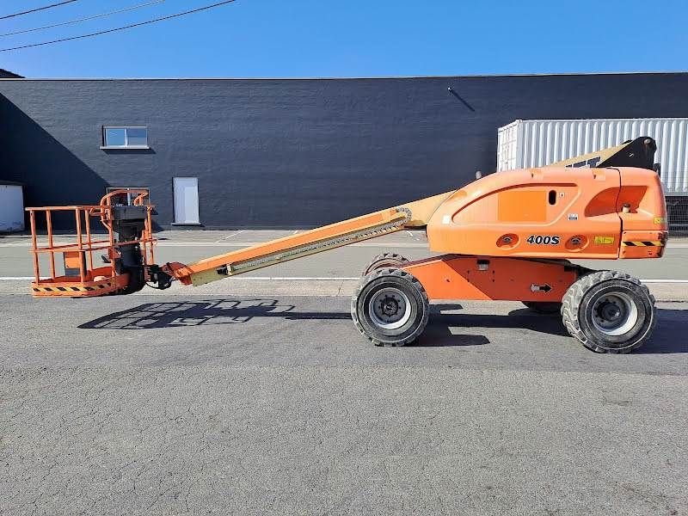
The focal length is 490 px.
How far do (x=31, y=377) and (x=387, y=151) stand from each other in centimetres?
2120

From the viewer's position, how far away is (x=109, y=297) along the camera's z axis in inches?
340

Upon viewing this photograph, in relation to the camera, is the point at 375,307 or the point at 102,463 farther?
the point at 375,307

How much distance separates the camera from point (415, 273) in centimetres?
604

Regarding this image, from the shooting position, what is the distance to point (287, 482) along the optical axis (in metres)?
3.00

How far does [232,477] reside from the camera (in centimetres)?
304

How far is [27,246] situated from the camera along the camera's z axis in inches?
701

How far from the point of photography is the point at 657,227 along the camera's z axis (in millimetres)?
5414

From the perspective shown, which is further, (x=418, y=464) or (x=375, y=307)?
(x=375, y=307)

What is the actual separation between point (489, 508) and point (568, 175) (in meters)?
4.05

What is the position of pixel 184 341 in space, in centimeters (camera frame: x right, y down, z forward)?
(-194, 102, 593)

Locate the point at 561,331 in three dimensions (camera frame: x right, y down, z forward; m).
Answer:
(2.88, 0.97, 6.46)

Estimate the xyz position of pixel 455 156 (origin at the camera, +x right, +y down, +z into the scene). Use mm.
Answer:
(5495, -5029, 24047)

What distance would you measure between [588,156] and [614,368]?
10.4 feet

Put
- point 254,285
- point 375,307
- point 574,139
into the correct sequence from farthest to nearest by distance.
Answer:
point 574,139 > point 254,285 > point 375,307

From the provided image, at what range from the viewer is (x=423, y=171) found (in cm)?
2419

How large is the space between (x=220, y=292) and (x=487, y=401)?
243 inches

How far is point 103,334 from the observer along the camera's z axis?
6.29 metres

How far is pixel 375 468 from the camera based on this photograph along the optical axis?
3156 millimetres

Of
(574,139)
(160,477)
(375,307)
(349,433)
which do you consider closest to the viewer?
(160,477)

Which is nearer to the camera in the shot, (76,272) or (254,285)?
(76,272)

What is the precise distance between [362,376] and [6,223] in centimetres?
2490

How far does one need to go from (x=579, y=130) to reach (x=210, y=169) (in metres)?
17.0
